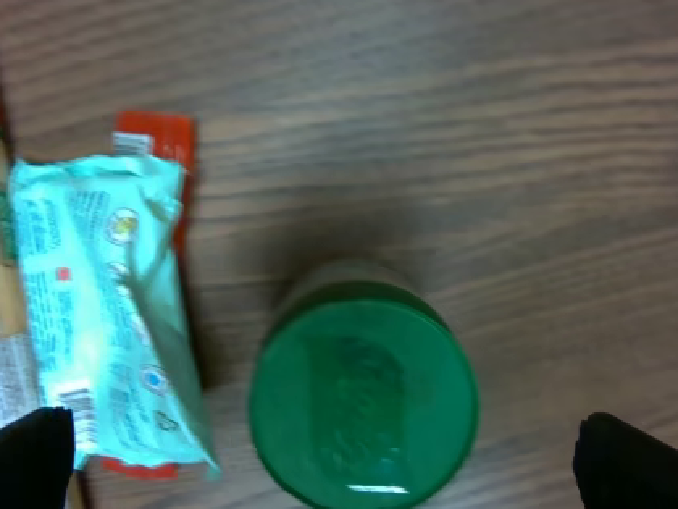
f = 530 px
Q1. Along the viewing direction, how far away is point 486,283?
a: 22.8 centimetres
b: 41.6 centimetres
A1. a

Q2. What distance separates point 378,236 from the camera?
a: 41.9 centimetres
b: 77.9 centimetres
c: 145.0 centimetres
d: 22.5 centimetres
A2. d

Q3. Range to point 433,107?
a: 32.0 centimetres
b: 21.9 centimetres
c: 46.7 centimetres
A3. b

